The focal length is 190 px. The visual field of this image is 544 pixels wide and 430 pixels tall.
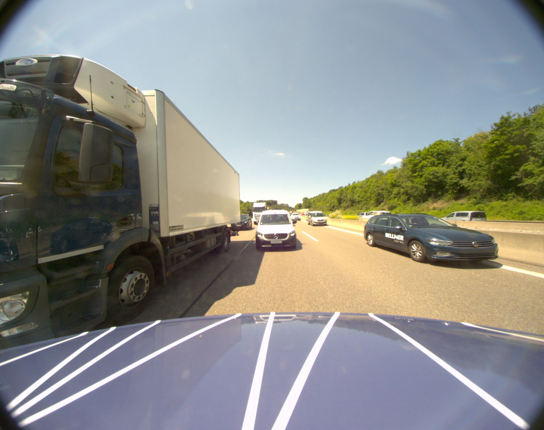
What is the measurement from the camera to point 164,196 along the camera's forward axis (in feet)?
12.1

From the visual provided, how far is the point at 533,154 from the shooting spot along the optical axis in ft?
92.2

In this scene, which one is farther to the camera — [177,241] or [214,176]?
[214,176]

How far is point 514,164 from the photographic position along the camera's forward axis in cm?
2876

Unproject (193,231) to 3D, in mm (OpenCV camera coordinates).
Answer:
(-1993, 360, 4806)

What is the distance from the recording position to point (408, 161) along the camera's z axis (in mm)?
51125

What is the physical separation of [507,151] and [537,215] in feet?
37.9

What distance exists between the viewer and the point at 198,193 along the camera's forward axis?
5.26 m

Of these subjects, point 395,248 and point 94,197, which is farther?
point 395,248

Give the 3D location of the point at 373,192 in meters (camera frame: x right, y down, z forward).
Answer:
(37.38, -9.39, 71.28)

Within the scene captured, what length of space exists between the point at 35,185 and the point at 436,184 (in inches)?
2283

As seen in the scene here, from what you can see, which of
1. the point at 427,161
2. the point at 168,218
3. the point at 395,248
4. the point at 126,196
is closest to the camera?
the point at 126,196

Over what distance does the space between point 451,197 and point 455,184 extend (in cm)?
317

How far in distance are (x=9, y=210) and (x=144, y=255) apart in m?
1.97

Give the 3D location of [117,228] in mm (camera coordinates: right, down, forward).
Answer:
(-2217, 168, 2727)

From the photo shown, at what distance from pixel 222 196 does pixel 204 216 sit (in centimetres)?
218

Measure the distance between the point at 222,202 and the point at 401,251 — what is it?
660 cm

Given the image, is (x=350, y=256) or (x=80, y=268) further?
(x=350, y=256)

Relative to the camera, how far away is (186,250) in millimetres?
4585

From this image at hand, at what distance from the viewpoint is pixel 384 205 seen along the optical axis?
64.1 meters

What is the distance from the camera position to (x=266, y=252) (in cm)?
845

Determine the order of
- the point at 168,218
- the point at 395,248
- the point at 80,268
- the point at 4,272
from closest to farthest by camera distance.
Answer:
the point at 4,272 < the point at 80,268 < the point at 168,218 < the point at 395,248

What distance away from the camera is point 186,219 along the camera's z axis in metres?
4.53
